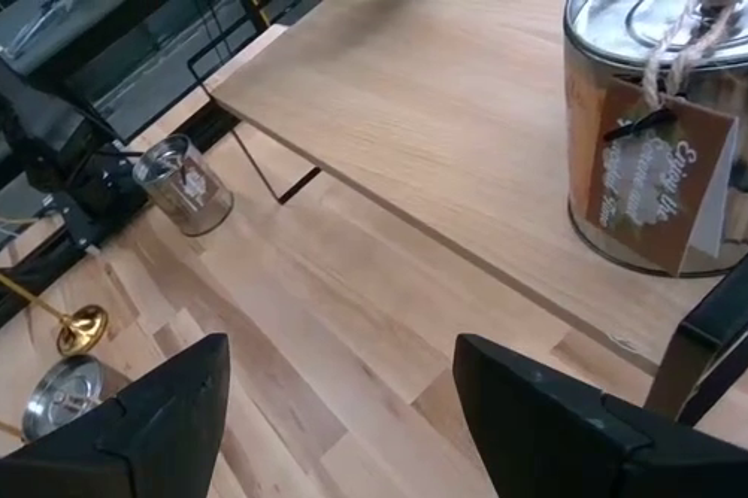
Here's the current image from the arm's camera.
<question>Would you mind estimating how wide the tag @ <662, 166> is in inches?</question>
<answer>My estimate is 1.4 in.</answer>
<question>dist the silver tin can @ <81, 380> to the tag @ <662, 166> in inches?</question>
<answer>It's about 14.9 in.</answer>
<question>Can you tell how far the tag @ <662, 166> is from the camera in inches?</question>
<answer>That's 5.0 in.</answer>
